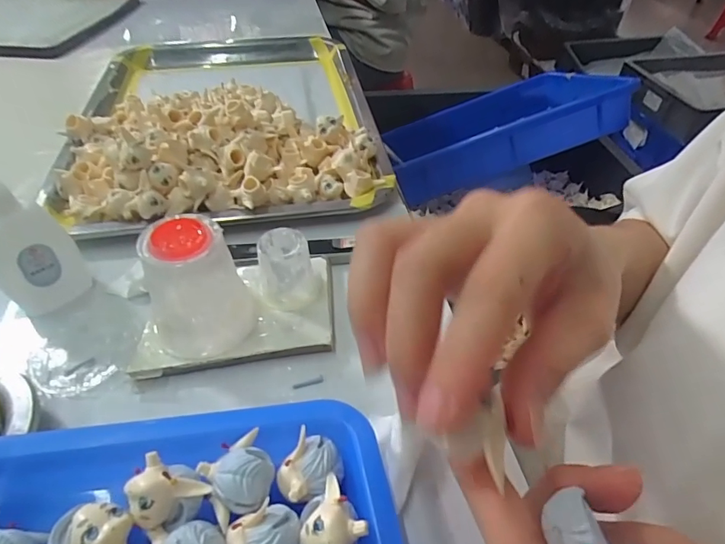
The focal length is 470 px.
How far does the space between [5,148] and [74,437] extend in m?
0.92

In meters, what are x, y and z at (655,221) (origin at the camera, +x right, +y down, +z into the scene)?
(0.181, -0.031, 0.289)

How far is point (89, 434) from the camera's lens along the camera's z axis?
7.41 inches

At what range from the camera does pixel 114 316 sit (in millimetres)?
282

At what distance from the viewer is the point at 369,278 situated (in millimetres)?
150

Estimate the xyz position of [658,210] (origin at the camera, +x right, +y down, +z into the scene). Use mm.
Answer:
(183, -38, 289)

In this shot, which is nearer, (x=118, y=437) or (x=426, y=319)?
(x=426, y=319)

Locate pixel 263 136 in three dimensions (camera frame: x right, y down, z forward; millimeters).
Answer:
(-77, -105, 363)

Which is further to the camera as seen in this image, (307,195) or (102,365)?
(307,195)

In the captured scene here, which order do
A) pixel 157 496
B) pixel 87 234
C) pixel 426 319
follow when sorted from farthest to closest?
1. pixel 87 234
2. pixel 157 496
3. pixel 426 319

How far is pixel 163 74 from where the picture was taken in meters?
0.55

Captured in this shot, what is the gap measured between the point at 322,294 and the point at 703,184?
226 millimetres

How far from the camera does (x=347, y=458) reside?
20.2cm

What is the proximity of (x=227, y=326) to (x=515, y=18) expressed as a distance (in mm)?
2782

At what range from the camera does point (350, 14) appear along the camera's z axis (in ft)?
3.42

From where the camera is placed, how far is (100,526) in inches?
6.39

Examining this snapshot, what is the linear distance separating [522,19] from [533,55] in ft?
0.59

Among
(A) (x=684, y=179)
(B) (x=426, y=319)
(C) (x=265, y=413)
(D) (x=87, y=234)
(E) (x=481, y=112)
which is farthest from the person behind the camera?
(E) (x=481, y=112)

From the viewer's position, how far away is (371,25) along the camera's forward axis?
3.419 feet

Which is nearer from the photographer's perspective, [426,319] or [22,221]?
[426,319]

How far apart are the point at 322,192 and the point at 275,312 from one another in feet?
0.38

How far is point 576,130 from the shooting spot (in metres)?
0.63

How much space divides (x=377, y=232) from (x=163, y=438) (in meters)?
0.12
